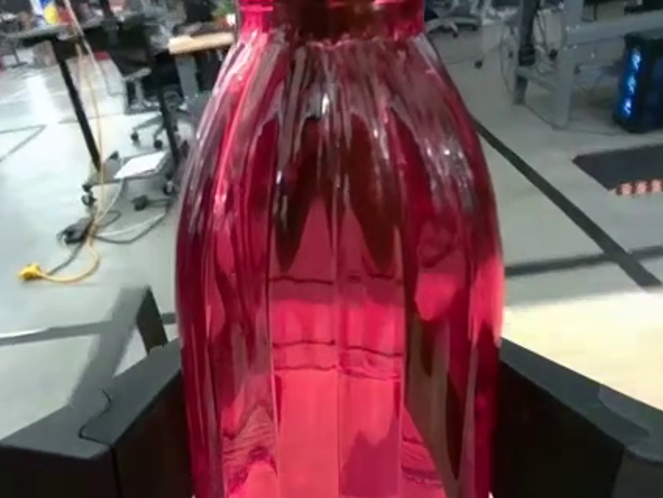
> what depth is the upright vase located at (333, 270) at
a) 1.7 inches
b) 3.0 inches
b) 3.0 inches
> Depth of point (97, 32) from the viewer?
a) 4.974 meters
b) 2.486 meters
b) 2.486 meters
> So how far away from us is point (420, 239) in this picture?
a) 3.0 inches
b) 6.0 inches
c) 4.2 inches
a) 3.0 inches
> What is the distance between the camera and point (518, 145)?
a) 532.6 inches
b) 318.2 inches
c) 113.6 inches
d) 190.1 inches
c) 113.6 inches
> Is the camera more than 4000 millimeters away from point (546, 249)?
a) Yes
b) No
b) No
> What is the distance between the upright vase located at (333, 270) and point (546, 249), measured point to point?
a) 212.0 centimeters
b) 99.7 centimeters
a) 212.0 centimeters
